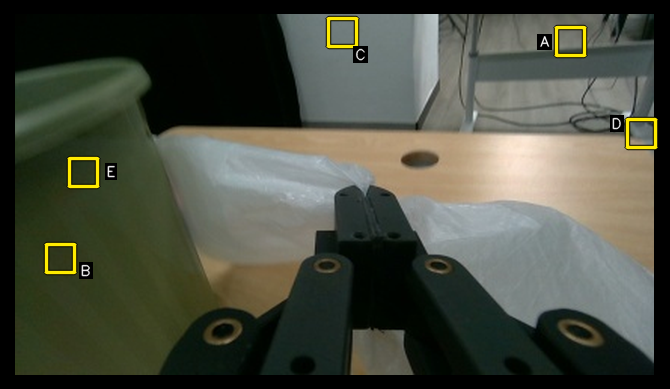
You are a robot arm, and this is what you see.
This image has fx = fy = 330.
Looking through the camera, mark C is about 1.70 meters away.
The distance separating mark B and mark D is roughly 2.01 meters.
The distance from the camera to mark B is 0.14 meters.
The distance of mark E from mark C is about 1.78 meters.
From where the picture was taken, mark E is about 0.14 meters away.
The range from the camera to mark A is 2.80 meters.
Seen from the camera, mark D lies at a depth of 1.45 meters.
